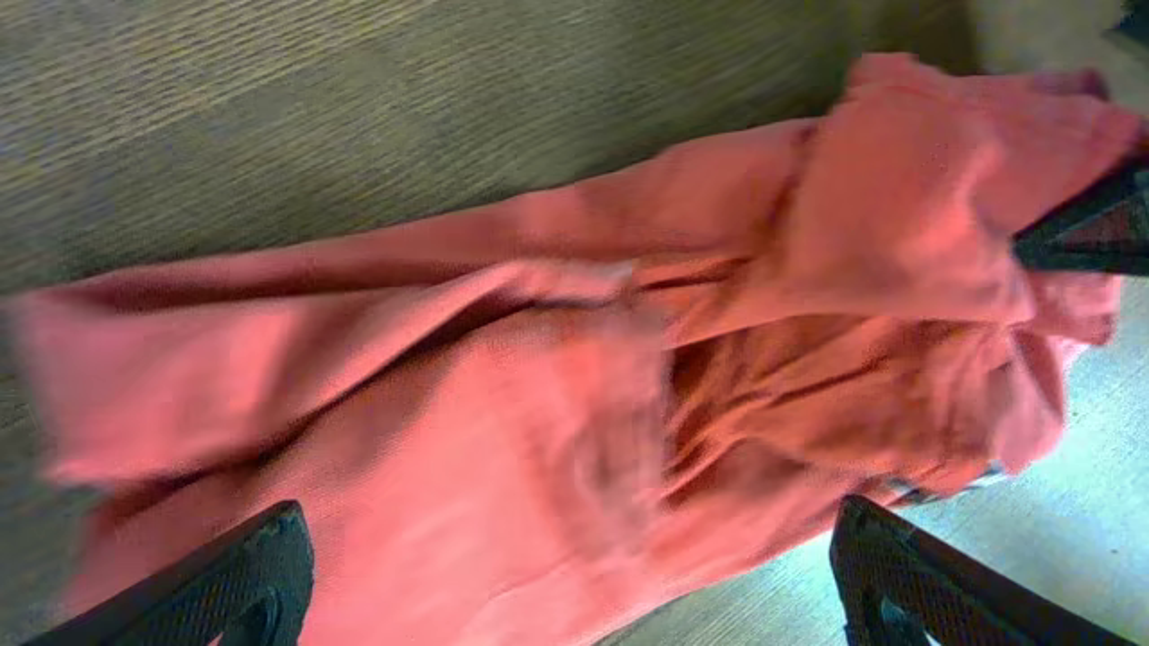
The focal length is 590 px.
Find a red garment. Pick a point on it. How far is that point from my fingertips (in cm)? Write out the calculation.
Where the fingertips would meet: at (570, 529), depth ~ 9.5 cm
Red garment: at (636, 379), depth ~ 22.3 cm
Forward = object depth - fingertip depth = 22.3 - 9.5 = 12.8 cm
Right of the fingertips ~ 2.4 cm
Down from the fingertips ~ -1.2 cm
Total distance = sqrt(forward**2 + right**2 + down**2) = sqrt(12.8**2 + 2.4**2 + (-1.2)**2) = 13.1 cm
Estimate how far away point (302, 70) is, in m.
0.200
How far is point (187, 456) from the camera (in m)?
0.183
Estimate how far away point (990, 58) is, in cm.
30.3
